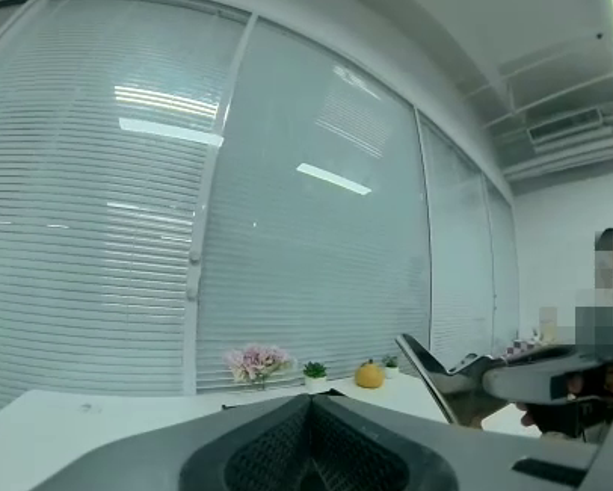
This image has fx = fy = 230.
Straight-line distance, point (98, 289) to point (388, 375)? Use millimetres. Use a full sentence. Point (388, 375) lies at a distance from point (98, 289) of about 931 millimetres.
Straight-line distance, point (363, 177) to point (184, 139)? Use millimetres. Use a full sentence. Point (184, 139) lies at a distance from point (363, 177) of about 685 millimetres.
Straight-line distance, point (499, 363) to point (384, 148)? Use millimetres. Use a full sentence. Point (384, 148) lies at a distance from point (499, 363) of about 1115 millimetres.
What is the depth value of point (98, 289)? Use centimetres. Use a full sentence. Relative to the camera, point (98, 289) sits at a depth of 44 centimetres.
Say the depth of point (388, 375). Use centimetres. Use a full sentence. The depth of point (388, 375) is 70 centimetres.
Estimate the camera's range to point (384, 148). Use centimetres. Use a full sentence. Point (384, 148) appears at a camera distance of 108 centimetres.
